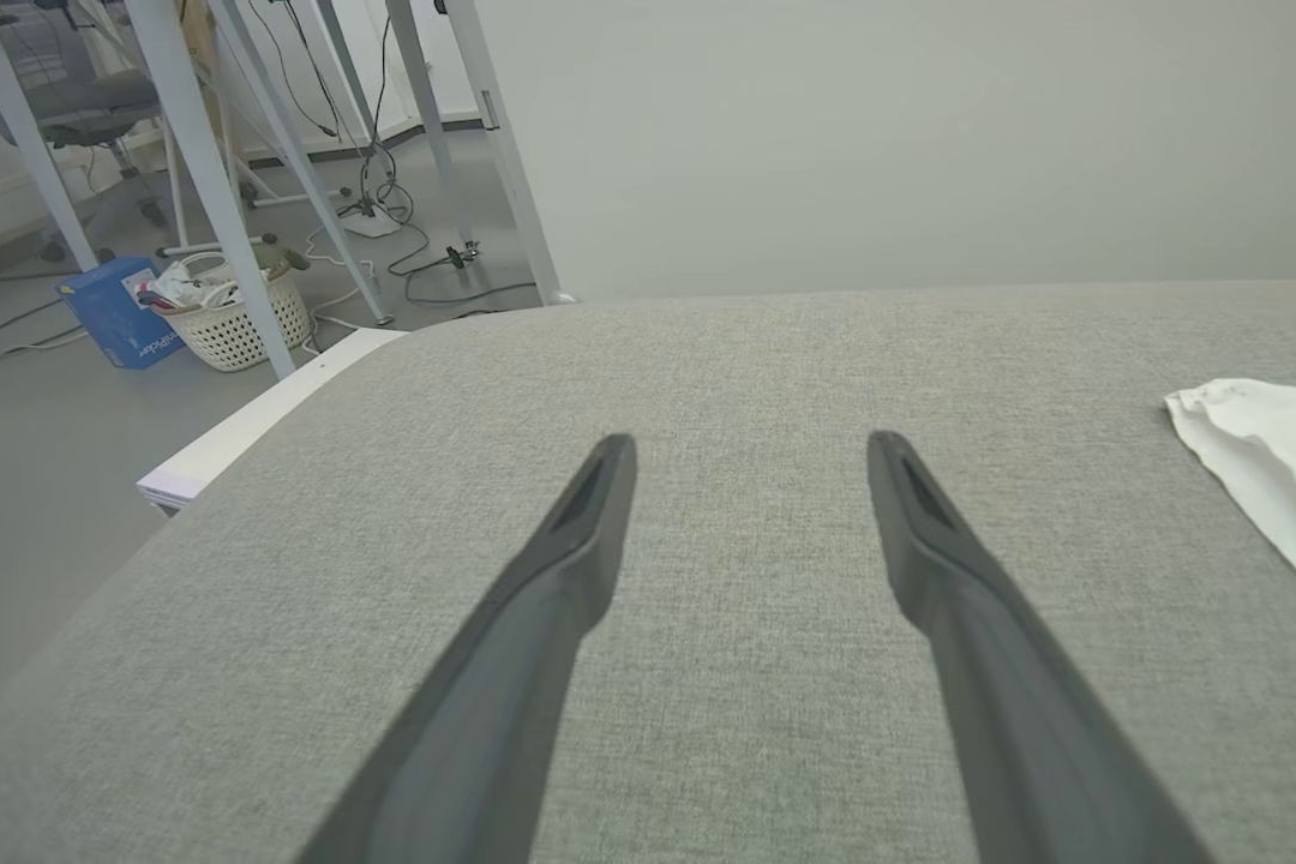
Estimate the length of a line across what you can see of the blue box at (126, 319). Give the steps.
Actual size ≈ 21.3 cm
Edge pixels: (100, 266), (149, 365)
Size in pixels = √((149 − 100)² + (365 − 266)²) = 110 px
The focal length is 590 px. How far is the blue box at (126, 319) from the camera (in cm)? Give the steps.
Depth = focal length × actual size ÷ size in pixels = 590 × 21.3 ÷ 110 = 114.2 cm
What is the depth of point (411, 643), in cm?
19.0
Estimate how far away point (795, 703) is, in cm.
15.8
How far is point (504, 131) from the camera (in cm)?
56.6
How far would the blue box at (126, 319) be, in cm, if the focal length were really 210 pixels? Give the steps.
Depth = focal length × actual size ÷ size in pixels = 210 × 21.3 ÷ 110 = 40.7 cm
